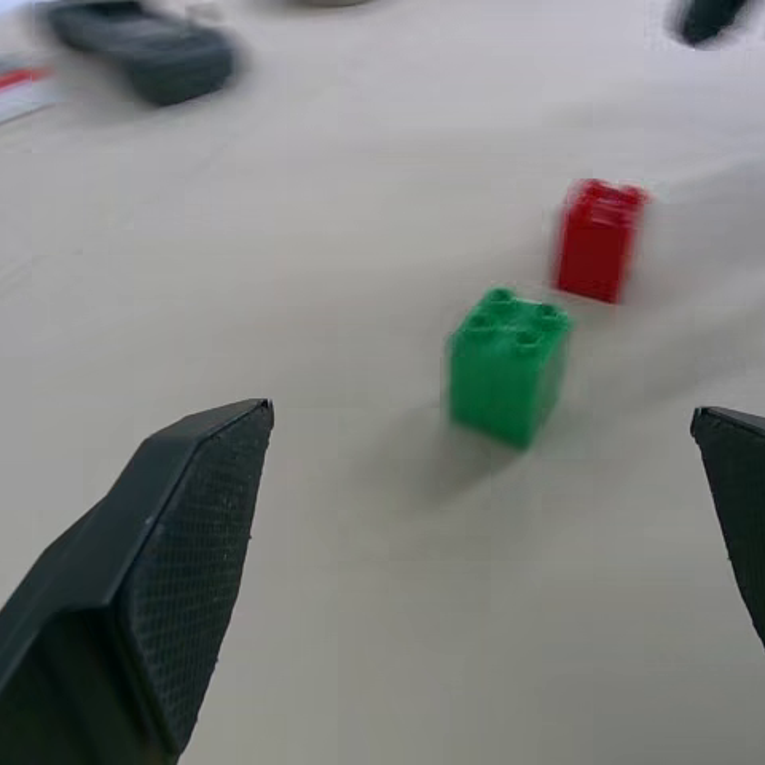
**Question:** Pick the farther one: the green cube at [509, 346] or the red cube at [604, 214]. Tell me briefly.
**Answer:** The red cube, by depth.

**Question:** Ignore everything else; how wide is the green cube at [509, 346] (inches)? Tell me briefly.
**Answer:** Probably around 1.6 inches.

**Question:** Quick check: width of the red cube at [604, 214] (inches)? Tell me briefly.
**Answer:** About 1.2 inches across.

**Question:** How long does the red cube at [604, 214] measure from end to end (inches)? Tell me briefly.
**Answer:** It comes to about 1.9 inches.

